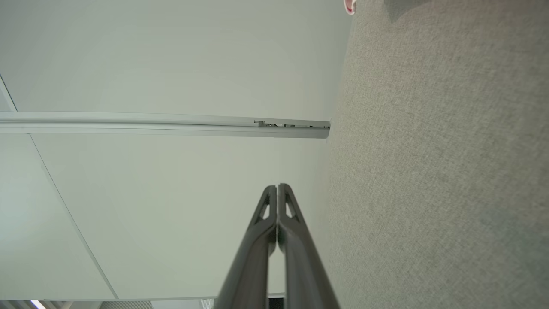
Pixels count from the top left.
how far away is the point at x=219, y=51 from the camera in this shot
Measure in m. Round it.
Answer:
0.54 m
What's the depth of the point at x=236, y=93 in this frame? Measure in m. Round it.
Answer:
0.59 m
Which of the point at x=267, y=23 and the point at x=206, y=191 is the camera farther from?
Answer:
the point at x=206, y=191
What is the depth value of the point at x=56, y=37? Measure in m. Round it.
Answer:
0.51 m
